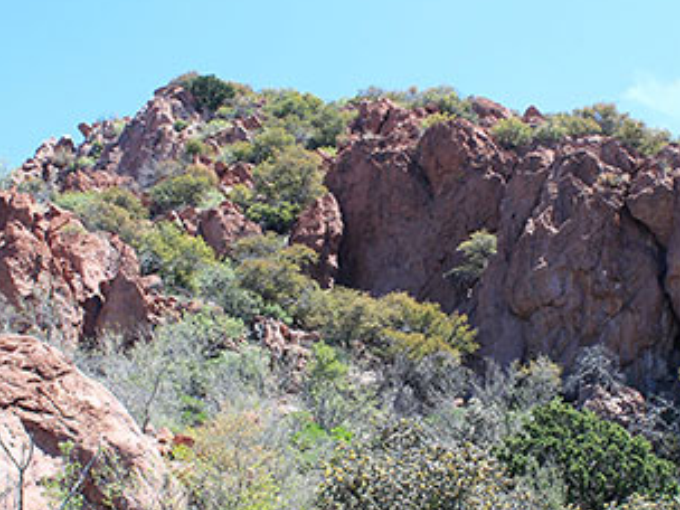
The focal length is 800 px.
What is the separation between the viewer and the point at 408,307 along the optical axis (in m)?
25.3

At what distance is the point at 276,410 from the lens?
16.2 metres

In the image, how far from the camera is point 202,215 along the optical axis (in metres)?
28.5

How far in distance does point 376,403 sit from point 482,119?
685 inches

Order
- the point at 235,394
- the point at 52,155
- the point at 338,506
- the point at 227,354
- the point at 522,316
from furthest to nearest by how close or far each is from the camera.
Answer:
the point at 52,155, the point at 522,316, the point at 227,354, the point at 235,394, the point at 338,506

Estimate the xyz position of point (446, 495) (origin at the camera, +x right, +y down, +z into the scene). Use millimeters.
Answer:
(1191, 2698, 8796)

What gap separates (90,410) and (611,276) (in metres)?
18.3

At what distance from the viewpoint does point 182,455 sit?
10.4 meters

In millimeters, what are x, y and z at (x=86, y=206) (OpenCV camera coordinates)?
(-8128, -1509, 26958)

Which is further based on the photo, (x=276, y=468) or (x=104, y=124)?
(x=104, y=124)

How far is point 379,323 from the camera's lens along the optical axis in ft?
80.0

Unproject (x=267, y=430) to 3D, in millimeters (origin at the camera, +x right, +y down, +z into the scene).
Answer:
(-1127, 2757, 12593)

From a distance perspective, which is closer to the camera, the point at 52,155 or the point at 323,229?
the point at 323,229

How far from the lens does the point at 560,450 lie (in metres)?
14.5

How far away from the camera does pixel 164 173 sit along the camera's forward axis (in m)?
33.9

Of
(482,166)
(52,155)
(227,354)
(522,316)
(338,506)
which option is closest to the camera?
(338,506)

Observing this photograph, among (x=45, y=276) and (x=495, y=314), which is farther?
(x=495, y=314)

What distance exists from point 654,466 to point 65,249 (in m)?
15.1

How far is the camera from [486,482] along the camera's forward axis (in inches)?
356

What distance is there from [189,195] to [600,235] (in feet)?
50.4

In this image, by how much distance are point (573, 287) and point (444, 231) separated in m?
6.18

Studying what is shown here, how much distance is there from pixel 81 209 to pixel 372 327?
10.2 meters

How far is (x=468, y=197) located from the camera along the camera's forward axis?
1129 inches
